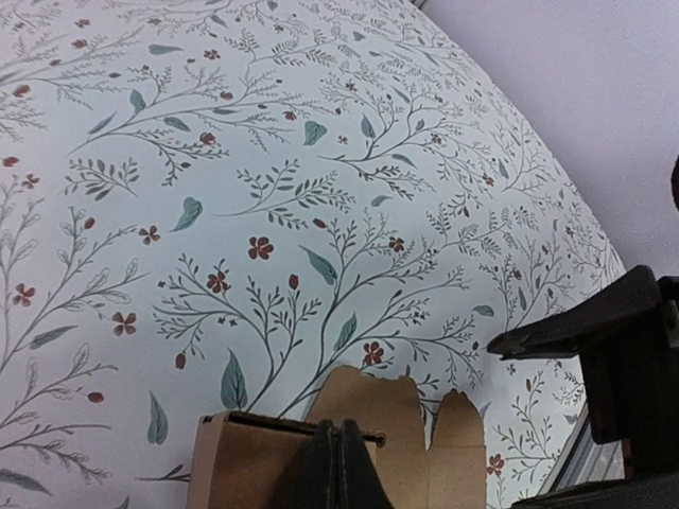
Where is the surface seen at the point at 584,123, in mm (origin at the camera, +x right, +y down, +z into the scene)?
(436, -221, 508)

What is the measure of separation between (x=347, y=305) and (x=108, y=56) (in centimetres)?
28.4

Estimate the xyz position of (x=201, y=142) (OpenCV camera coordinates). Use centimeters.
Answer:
(-9.6, -7.6, 23.8)

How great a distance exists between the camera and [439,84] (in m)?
0.445

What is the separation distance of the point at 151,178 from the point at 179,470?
172 millimetres

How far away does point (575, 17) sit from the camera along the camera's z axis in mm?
443

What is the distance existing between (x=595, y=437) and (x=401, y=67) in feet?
1.444

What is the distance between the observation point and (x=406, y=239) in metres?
0.277

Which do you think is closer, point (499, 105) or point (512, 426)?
point (512, 426)

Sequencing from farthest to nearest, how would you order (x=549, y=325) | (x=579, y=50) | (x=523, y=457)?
(x=579, y=50) > (x=523, y=457) > (x=549, y=325)

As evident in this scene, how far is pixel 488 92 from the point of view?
518mm

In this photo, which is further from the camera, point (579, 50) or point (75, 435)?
point (579, 50)

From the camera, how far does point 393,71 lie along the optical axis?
0.404m

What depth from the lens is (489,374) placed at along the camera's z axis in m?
0.251

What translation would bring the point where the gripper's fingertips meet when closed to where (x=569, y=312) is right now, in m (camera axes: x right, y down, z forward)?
(0.092, -0.028, 0.029)

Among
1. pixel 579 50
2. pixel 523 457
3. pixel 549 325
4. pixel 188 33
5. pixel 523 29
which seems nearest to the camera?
pixel 549 325

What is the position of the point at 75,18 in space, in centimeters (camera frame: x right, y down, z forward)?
(-25.4, -22.5, 24.0)

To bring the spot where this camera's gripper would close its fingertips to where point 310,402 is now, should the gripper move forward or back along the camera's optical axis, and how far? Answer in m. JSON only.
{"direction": "forward", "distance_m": 0.096}

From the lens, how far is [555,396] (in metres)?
0.272

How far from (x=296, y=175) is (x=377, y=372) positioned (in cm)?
14.8

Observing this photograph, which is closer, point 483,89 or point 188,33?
point 188,33

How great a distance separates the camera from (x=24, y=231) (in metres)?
0.157

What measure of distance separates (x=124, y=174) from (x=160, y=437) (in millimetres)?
158

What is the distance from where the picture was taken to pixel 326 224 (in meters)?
0.251

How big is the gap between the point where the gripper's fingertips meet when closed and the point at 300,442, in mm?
13

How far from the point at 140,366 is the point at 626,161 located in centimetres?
70.4

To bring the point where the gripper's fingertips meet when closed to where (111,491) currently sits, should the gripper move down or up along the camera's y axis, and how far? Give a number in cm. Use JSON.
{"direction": "down", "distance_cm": 6.3}
